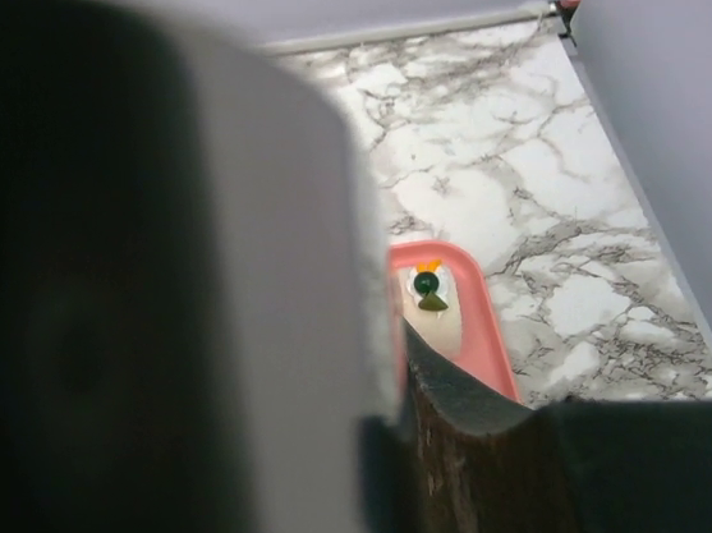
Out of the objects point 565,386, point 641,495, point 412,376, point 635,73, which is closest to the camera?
point 641,495

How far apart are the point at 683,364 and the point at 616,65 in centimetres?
26.5

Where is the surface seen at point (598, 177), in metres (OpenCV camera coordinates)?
(0.189, -0.070, 0.392)

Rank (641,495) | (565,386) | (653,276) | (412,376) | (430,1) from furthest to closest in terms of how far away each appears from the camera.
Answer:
(430,1)
(653,276)
(565,386)
(412,376)
(641,495)

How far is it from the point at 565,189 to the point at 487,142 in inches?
2.79

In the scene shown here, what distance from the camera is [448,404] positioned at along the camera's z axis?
75mm

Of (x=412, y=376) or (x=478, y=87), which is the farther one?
(x=478, y=87)

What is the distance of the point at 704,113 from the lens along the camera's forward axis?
0.357 m

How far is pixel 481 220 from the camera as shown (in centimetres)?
37.7

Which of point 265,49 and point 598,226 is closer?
point 598,226

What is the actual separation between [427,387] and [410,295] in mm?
214

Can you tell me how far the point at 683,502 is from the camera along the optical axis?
3.0 centimetres

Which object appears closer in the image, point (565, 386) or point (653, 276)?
point (565, 386)

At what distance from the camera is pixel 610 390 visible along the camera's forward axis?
0.326 metres

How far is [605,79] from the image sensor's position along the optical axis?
0.446 metres

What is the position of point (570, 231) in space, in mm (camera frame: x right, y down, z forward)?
(158, -26, 372)

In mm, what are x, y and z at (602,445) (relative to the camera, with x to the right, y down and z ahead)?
(16, 11, 32)

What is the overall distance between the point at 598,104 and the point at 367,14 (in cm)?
22.1

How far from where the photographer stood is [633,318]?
1.133 feet

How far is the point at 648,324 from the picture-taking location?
0.344 metres

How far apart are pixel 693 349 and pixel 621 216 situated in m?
0.104

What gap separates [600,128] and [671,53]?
7.0cm

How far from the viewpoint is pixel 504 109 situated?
1.377ft
